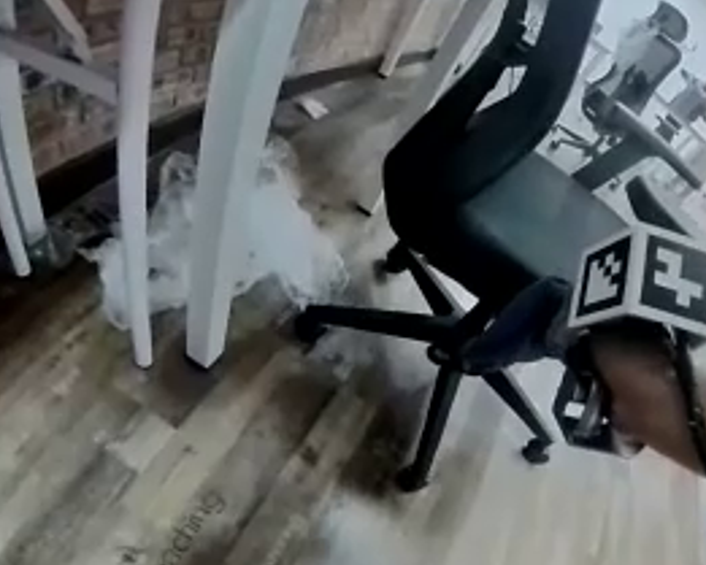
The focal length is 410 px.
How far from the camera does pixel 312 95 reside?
5.638 ft

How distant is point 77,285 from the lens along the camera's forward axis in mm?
772

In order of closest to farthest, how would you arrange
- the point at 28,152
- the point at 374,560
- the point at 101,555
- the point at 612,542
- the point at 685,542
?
1. the point at 101,555
2. the point at 374,560
3. the point at 28,152
4. the point at 612,542
5. the point at 685,542

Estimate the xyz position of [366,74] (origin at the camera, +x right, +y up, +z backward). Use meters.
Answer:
(0.063, 1.068, -2.131)

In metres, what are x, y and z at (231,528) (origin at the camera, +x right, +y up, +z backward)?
(-0.207, -0.387, -0.561)

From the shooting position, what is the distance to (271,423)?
2.361 feet

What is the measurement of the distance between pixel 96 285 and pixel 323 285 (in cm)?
49.2

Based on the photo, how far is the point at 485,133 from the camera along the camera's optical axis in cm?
47.4

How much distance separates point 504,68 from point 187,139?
38.31 inches

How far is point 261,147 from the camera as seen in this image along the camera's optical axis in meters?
0.481

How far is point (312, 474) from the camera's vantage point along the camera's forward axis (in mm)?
675

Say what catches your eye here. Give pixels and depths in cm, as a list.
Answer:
- office chair [528,217]: 59.6 cm

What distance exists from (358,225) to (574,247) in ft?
2.333

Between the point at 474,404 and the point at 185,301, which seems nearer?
the point at 185,301

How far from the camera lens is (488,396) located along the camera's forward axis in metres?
0.966

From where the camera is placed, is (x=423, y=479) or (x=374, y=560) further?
(x=423, y=479)

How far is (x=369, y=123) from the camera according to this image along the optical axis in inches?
68.40

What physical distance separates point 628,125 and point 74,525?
1207 millimetres
